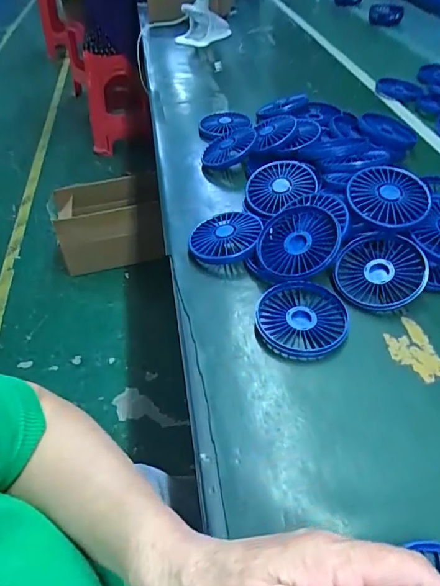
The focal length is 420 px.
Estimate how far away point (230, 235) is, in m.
0.48
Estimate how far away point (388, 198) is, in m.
0.45
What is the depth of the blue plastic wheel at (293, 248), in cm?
44.5
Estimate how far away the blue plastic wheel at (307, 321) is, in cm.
40.7
